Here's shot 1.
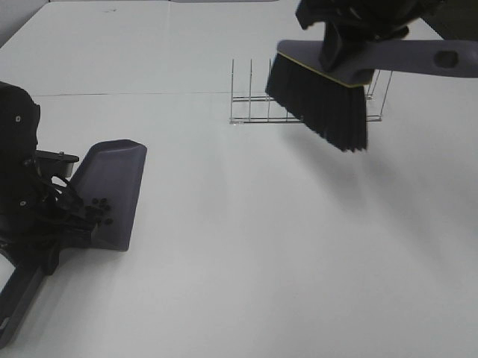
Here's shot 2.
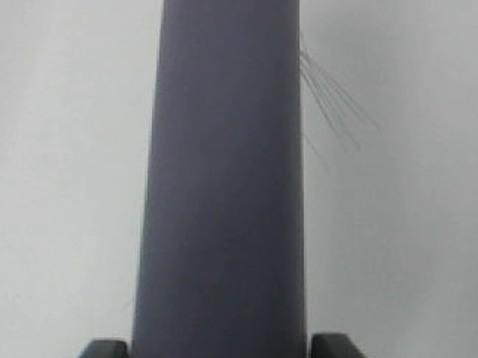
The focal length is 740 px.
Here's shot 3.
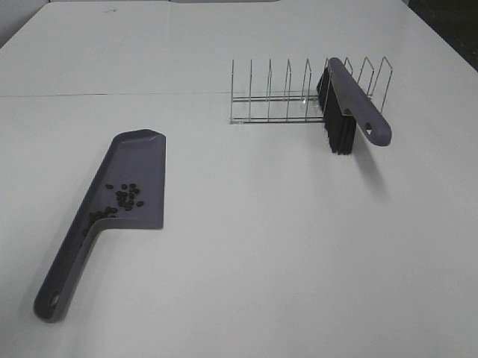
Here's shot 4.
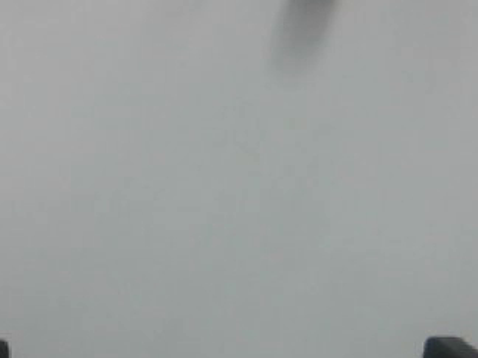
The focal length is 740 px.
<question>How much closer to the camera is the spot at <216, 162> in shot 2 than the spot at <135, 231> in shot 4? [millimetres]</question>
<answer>276</answer>
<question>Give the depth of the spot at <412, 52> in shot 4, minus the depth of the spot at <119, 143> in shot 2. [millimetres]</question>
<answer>105</answer>
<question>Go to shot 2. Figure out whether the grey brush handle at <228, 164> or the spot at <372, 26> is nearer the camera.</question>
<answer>grey brush handle at <228, 164></answer>
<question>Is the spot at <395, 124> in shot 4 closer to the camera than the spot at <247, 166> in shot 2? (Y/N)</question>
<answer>N</answer>
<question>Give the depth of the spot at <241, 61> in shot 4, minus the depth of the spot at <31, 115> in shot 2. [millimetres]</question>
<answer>91</answer>
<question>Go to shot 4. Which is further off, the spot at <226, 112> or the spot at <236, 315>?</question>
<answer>spot at <226, 112></answer>
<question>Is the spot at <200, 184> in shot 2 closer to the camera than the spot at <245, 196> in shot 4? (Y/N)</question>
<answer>Y</answer>
